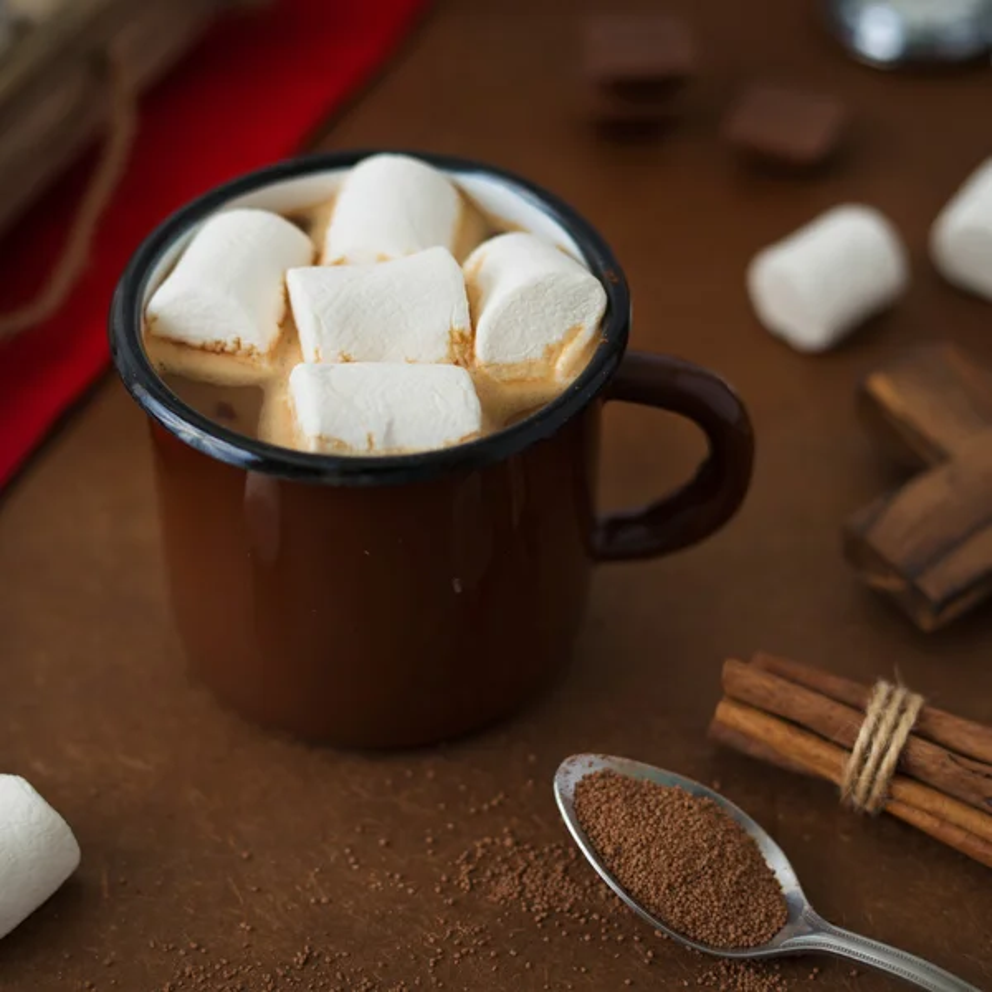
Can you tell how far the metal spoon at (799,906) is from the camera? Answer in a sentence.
From where the picture was taken, the metal spoon at (799,906) is about 41.1cm away.

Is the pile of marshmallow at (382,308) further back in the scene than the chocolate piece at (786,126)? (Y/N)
N

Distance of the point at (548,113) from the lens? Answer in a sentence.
The range from the camera to the point at (548,113) is 59.6cm.

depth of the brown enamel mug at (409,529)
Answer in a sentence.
The camera is separated from the brown enamel mug at (409,529) by 39.7cm.

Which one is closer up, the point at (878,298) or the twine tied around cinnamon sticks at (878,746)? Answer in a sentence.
Between the point at (878,298) and the twine tied around cinnamon sticks at (878,746), the one closer to the camera is the twine tied around cinnamon sticks at (878,746).

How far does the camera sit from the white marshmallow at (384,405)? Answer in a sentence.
The white marshmallow at (384,405) lies at roughly 39.0cm from the camera.

